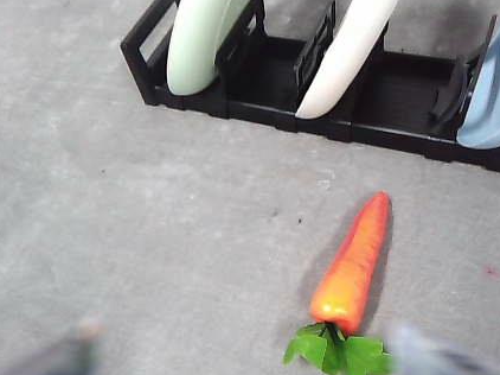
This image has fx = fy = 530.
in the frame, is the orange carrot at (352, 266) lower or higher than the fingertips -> Higher
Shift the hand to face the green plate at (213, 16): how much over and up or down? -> 2.9cm left / 7.9cm up
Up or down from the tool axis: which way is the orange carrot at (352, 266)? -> Down
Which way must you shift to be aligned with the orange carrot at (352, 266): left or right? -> Right
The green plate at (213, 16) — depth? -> Roughly 43.8cm
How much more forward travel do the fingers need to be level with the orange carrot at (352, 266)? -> Roughly 25.3cm
